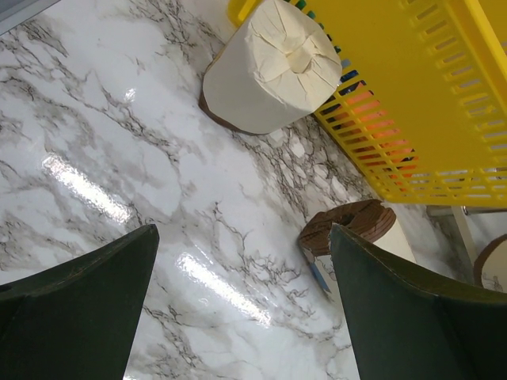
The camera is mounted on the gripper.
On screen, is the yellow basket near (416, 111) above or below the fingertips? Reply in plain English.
The yellow basket near (416, 111) appears above the fingertips in the image.
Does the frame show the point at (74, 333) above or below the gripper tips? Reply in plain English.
The point at (74, 333) appears below the gripper tips in the frame.
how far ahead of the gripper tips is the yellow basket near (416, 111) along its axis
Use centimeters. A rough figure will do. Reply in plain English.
Moving straight along its axis, the tool tip reaches the level of the yellow basket near (416, 111) after 20cm.
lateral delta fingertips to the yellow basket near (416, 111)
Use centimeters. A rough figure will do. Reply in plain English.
Relative to the jaws, the side-to-side position of the yellow basket near (416, 111) is 18cm to the right.
